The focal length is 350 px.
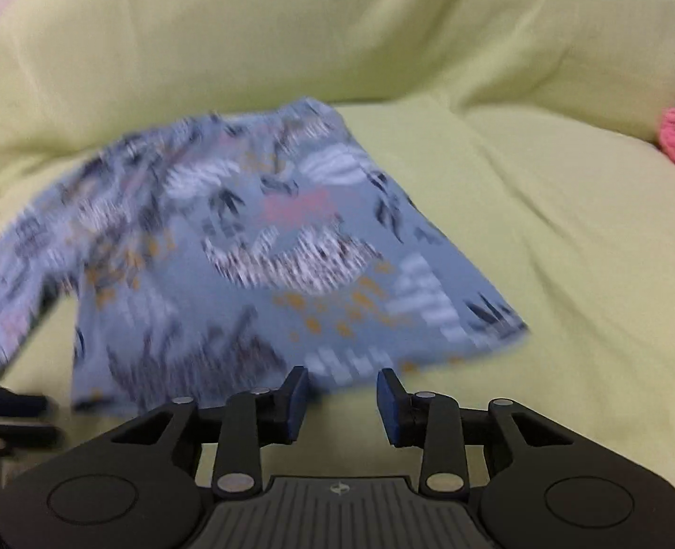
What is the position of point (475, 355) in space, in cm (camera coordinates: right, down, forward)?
(7.9, 4.5, 18.7)

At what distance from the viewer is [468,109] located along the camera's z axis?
1.589 feet

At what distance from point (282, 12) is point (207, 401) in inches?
20.69

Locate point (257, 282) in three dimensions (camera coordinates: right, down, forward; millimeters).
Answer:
(-50, 5, 216)

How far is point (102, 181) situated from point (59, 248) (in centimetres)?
13.3

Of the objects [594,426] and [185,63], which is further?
[185,63]

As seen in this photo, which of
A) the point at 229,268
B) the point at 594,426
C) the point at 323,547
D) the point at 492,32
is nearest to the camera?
the point at 323,547

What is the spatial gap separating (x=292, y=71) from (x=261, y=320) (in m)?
0.459

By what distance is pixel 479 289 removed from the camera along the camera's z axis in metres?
0.217

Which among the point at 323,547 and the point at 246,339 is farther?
the point at 246,339

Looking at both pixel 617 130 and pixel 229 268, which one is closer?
pixel 229 268

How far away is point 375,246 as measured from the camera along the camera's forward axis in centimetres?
24.0

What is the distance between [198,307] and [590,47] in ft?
2.141

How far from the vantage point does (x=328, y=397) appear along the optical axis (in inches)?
6.74

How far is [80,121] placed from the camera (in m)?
0.520

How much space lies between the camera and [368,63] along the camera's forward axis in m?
0.490

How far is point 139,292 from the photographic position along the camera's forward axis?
0.688 feet

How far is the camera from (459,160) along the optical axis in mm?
370

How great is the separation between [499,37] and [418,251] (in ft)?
1.470

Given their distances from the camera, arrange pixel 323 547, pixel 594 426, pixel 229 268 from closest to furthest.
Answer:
pixel 323 547 → pixel 594 426 → pixel 229 268

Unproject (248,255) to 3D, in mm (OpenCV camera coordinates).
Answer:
(-59, -13, 233)

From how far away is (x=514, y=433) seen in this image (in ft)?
0.233
